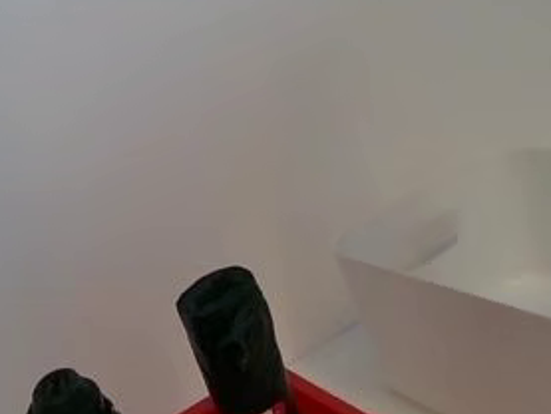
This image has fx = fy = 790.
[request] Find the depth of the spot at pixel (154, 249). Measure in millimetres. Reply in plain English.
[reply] The depth of the spot at pixel (154, 249) is 553mm.
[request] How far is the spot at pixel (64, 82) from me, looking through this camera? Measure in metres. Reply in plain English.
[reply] The estimated depth of the spot at pixel (64, 82) from the camera is 0.496m.
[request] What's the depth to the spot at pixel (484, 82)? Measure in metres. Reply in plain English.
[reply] In camera coordinates, the spot at pixel (484, 82) has a depth of 0.705m.
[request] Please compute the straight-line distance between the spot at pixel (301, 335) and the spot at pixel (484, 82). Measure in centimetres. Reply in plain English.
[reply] Going straight from the spot at pixel (301, 335) to the spot at pixel (484, 82) covers 27.4cm.
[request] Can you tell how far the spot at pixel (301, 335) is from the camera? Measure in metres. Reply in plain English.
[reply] The distance between the lens and the spot at pixel (301, 335) is 0.642m.
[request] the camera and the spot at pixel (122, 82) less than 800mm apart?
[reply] yes
